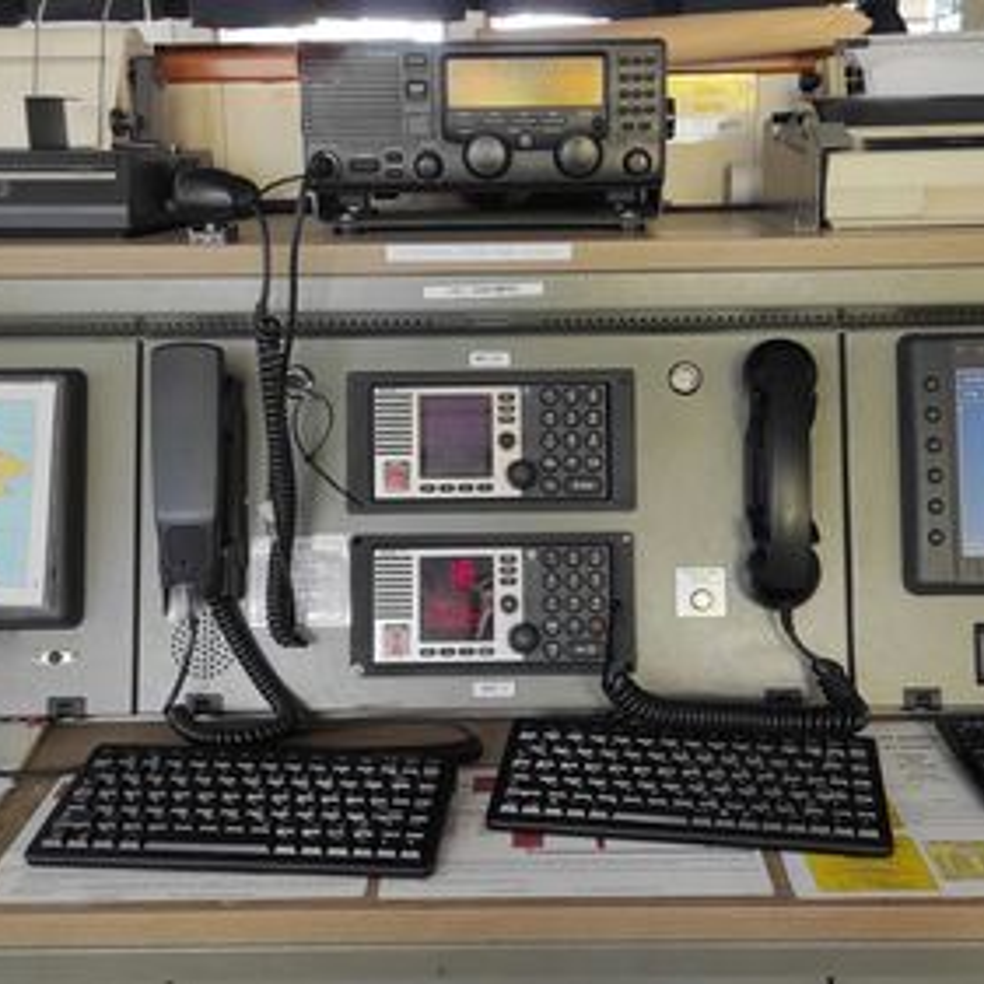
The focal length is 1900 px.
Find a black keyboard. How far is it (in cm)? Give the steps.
Position in the image: (250, 810)
Opposite edges: (43, 824), (446, 810)
Span in pixels = sqrt((446 - 43)**2 + (824 - 810)**2) = 403 px
Physical span ~ 28.2 cm
Depth = focal length * physical span / span in pixels = 1900 * 28.2 / 403 = 133.0 cm
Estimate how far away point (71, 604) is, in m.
1.528
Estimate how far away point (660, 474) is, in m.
1.558
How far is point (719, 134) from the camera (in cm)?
174.5
